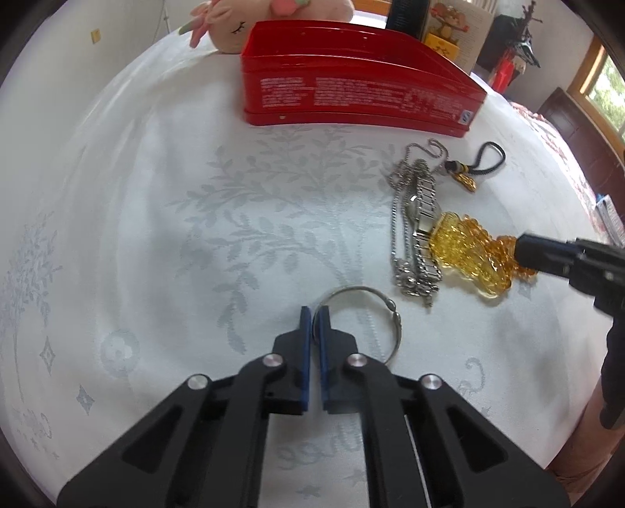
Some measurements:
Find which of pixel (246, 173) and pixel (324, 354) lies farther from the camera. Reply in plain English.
Pixel (246, 173) is the more distant one.
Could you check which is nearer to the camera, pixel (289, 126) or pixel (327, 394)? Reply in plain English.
Pixel (327, 394) is nearer the lens.
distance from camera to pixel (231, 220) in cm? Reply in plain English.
It's roughly 14 cm from the lens.
